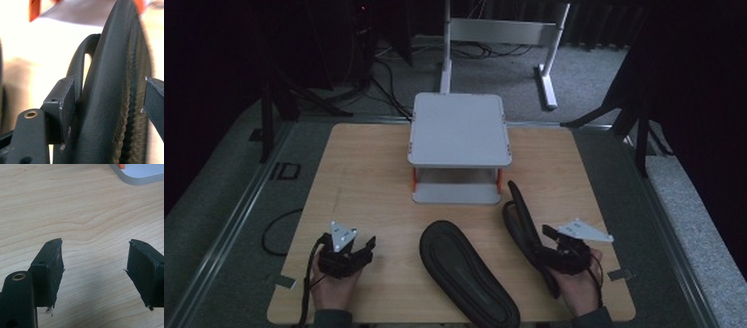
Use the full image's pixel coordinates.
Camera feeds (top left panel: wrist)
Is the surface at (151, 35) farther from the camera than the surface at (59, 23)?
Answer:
no
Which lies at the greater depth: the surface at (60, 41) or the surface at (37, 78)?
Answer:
surface at (60, 41)
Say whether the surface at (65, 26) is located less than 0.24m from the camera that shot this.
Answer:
no
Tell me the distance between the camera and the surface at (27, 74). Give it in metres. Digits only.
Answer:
0.266
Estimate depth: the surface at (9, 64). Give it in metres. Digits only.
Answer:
0.291
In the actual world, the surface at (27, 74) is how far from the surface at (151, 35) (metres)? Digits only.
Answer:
0.246
